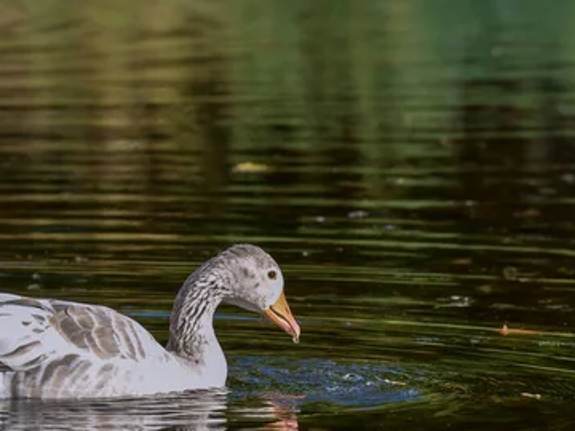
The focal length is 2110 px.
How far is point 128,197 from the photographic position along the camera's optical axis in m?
21.5

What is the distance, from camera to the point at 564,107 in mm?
30567

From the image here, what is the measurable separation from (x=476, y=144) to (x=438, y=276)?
9.26 meters

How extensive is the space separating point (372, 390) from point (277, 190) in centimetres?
938

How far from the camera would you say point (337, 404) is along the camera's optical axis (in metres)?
12.7

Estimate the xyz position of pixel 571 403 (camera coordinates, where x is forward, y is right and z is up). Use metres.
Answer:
(12.88, 1.73, -1.14)

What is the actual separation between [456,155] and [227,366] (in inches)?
465

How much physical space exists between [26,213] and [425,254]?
417 cm

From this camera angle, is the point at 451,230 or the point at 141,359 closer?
the point at 141,359

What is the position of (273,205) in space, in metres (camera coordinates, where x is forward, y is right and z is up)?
(21.31, -0.14, 0.10)

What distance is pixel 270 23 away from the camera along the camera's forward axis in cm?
4390

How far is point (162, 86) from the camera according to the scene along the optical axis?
32054 mm

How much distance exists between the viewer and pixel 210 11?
45893 mm

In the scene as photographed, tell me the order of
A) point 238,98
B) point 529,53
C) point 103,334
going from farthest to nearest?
point 529,53
point 238,98
point 103,334

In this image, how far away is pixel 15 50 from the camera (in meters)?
37.0

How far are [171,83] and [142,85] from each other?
0.66m

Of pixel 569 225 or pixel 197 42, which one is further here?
pixel 197 42

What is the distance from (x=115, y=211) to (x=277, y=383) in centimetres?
731

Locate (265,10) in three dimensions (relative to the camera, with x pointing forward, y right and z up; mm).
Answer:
(46528, -476, 4521)

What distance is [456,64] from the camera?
121ft

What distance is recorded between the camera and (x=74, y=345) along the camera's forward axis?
12789 mm

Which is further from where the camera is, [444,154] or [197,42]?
[197,42]

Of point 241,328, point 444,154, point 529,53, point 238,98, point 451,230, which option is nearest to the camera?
point 241,328
